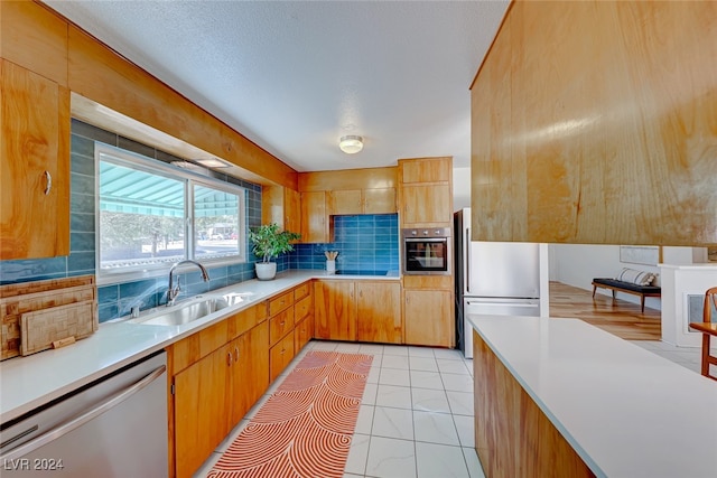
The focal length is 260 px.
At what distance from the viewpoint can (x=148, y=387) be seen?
3.87ft

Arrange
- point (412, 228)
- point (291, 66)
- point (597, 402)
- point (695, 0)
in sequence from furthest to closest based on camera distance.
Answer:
point (412, 228) > point (291, 66) > point (597, 402) > point (695, 0)

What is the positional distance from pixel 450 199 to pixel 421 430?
2.32 meters

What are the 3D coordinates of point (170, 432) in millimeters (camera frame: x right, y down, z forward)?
(-949, 980, 1305)

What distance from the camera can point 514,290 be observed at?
107 inches

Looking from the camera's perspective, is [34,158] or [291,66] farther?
[291,66]

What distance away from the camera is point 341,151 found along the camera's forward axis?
2.84 metres

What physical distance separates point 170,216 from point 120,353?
1.34 metres

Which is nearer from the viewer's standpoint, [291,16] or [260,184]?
[291,16]

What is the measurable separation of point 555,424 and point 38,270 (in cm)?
226

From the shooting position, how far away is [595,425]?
28.4 inches

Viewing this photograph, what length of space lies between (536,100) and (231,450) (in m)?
2.46

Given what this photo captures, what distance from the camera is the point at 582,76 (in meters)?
0.66

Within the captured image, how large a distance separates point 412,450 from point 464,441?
0.36m

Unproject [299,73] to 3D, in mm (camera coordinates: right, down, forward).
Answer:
(-338, -953, 1482)

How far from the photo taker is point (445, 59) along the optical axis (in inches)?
55.3

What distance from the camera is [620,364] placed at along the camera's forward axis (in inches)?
41.3

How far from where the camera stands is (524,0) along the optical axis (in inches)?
37.3

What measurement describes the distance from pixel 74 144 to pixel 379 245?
10.1 feet

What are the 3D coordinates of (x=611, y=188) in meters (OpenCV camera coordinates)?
(0.58, -0.11, 0.59)

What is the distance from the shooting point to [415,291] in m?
3.17

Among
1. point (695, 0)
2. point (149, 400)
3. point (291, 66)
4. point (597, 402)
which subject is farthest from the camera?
point (291, 66)

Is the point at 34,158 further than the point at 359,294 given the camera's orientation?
No
